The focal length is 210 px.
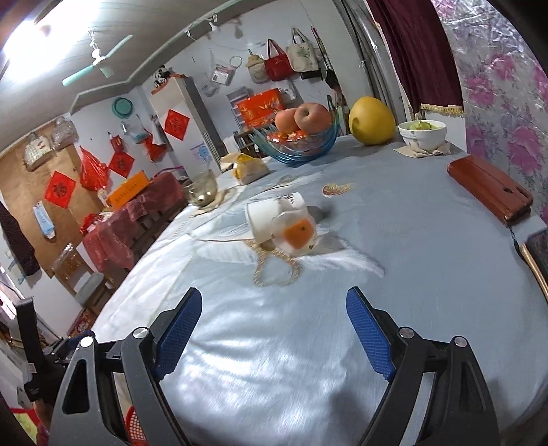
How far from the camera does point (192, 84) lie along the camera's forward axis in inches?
79.50

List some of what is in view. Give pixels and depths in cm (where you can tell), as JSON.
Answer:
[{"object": "brown wallet-like case", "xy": [490, 189]}, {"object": "small clear plastic cup", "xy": [298, 237]}, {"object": "white paper cup", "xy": [274, 214]}, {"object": "large yellow pomelo", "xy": [372, 121], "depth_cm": 41.0}, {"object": "blue glass fruit bowl", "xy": [298, 146]}]

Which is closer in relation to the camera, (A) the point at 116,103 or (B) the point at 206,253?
(B) the point at 206,253

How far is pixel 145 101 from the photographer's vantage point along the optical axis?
7.083 ft

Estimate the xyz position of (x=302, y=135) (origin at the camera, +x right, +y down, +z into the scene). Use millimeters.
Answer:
(64, -236, 463)

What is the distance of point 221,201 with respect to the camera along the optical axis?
50.2 cm

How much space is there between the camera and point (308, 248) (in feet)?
0.781

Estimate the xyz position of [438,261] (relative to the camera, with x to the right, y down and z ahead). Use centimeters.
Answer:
(15.3, 2.6, 15.3)

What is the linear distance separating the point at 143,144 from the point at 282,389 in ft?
10.745

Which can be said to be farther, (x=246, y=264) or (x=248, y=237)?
(x=248, y=237)

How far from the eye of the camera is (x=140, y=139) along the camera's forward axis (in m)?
2.318

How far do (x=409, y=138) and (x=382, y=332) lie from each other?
41.0 centimetres

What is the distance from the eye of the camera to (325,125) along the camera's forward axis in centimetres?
42.4

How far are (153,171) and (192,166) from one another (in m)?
0.697

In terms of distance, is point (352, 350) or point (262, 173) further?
point (262, 173)

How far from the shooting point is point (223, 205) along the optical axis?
474 millimetres

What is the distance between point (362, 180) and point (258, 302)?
0.258 meters

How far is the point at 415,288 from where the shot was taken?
146mm
